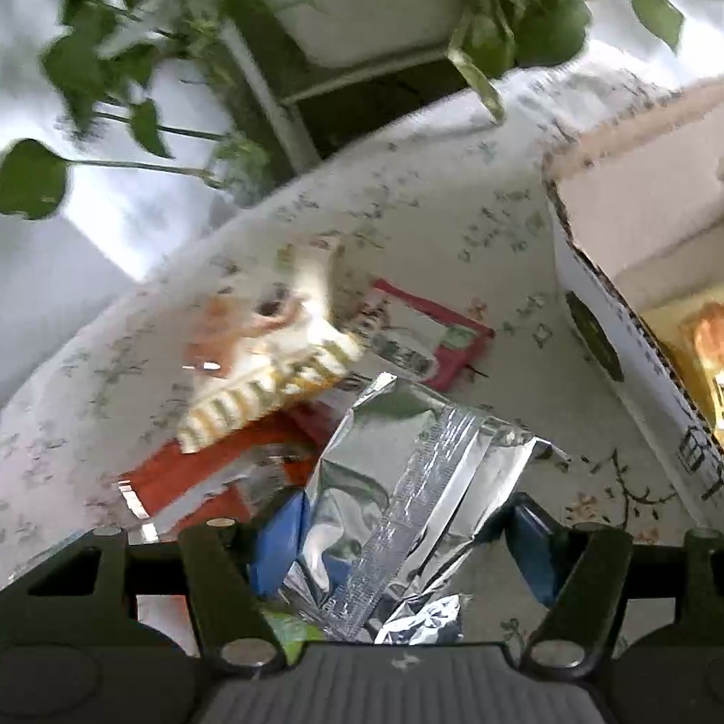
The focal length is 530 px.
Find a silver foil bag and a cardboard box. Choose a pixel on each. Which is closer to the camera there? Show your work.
Silver foil bag: pixel (409, 480), depth ≈ 13.0 cm
Cardboard box: pixel (675, 198), depth ≈ 17.8 cm
Comparison: 13.0 < 17.8
Closer: silver foil bag
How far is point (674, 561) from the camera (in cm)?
7.8
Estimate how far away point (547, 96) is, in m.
0.309
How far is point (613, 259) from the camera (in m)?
0.196
